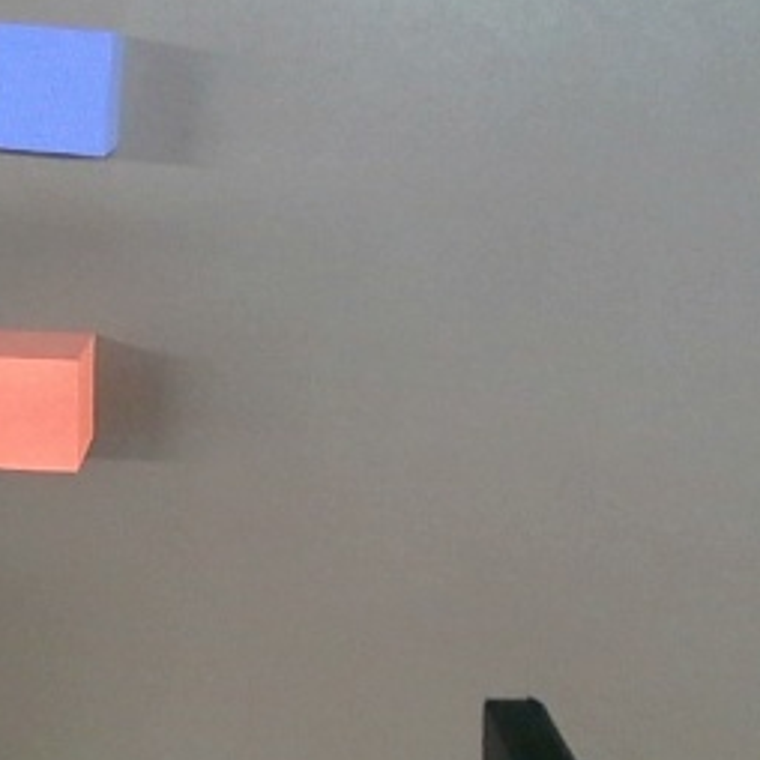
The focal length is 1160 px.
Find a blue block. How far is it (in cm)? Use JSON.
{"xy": [49, 73], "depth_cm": 56.2}
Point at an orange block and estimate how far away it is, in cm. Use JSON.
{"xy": [22, 378], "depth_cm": 59.2}
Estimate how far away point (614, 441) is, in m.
0.653
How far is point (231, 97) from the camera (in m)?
0.619
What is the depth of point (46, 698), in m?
0.703
